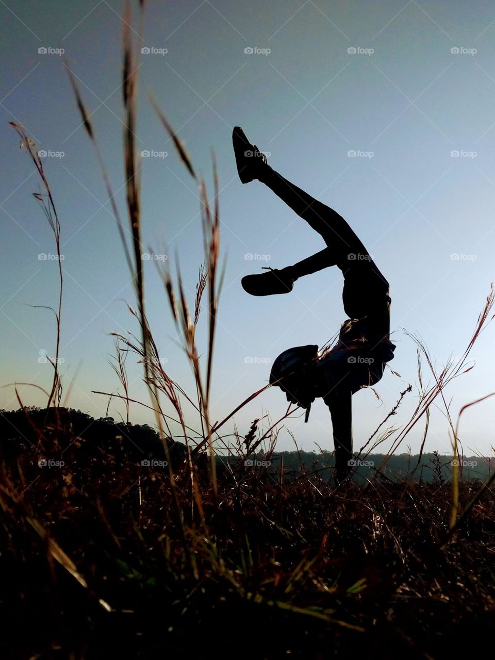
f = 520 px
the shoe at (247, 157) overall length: 0.26 metres
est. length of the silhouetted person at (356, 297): 1.72 metres
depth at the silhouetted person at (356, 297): 2.49 metres
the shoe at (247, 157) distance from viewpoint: 2.36 metres
